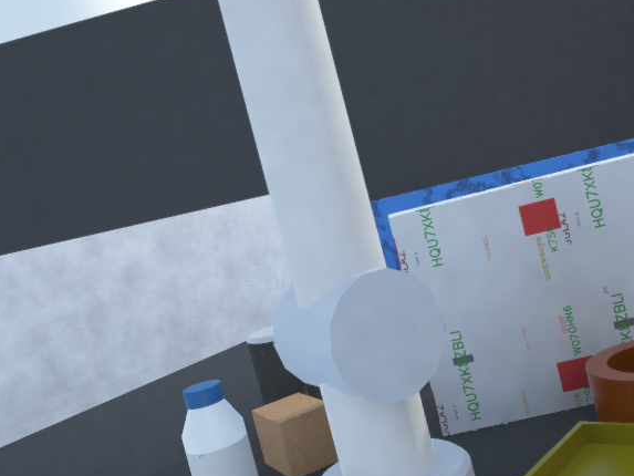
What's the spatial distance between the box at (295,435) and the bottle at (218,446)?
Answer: Around 0.099 metres.
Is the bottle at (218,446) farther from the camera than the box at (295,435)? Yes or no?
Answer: no
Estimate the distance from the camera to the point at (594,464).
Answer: 0.490 metres.
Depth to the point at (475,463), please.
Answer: That's 0.549 metres.
